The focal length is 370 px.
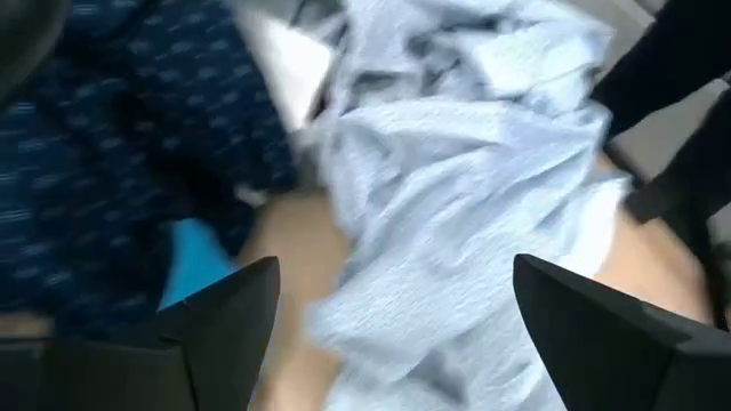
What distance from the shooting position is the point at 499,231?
0.724 ft

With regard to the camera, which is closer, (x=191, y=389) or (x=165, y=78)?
(x=191, y=389)

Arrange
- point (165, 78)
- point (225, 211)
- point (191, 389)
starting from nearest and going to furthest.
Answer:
point (191, 389) → point (165, 78) → point (225, 211)

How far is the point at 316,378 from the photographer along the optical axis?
24.2 centimetres

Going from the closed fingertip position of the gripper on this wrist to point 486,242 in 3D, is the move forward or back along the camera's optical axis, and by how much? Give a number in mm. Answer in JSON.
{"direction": "forward", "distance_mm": 108}

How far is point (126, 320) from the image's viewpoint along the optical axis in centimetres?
19.7

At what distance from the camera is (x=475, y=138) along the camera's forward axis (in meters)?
0.23

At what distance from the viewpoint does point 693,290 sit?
10.98 inches

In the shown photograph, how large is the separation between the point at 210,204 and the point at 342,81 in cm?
11.7

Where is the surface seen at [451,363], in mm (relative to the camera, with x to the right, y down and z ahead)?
(50, 92, 220)

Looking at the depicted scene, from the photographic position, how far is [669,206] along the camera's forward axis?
0.984ft

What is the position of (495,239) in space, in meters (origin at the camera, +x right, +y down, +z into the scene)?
(0.076, 0.018, 0.220)

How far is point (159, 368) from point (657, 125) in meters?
0.43

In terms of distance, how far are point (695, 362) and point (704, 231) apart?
12.91 inches

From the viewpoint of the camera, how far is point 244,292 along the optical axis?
8.1 cm

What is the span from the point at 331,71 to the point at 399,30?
51 millimetres

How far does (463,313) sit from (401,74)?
15.6 centimetres

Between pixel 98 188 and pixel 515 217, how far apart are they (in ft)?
0.76

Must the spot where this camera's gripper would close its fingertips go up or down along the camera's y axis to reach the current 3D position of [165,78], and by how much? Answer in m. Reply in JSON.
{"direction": "up", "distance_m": 0.089}

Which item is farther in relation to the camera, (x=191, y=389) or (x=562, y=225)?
(x=562, y=225)

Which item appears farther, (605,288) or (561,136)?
(561,136)

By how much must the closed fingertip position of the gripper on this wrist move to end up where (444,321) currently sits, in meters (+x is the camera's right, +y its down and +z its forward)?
(0.032, 0.042, 0.093)

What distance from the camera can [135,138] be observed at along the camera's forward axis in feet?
0.67

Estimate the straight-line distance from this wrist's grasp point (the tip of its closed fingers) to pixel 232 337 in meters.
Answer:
0.05

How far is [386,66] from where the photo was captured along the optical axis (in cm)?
24.0

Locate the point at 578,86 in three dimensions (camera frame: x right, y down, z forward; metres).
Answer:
(0.155, -0.091, 0.270)

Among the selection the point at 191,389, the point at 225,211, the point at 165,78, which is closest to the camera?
the point at 191,389
